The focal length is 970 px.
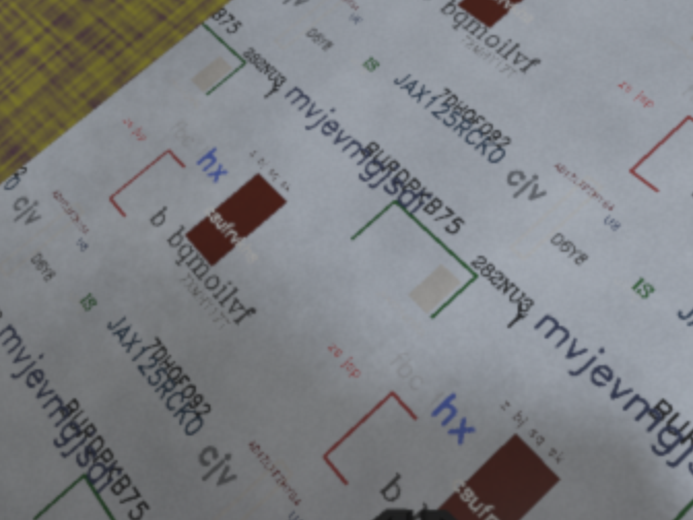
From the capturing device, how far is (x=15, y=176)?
0.26 m

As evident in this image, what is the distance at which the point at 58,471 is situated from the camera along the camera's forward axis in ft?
0.71

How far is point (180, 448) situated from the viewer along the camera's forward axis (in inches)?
8.29

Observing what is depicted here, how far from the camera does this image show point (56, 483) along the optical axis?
21.5cm

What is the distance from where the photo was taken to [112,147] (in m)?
0.25

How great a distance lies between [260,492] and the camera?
0.661ft

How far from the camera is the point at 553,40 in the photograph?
23.1 centimetres

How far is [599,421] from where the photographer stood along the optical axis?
18.8 centimetres

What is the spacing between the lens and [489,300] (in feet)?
0.68
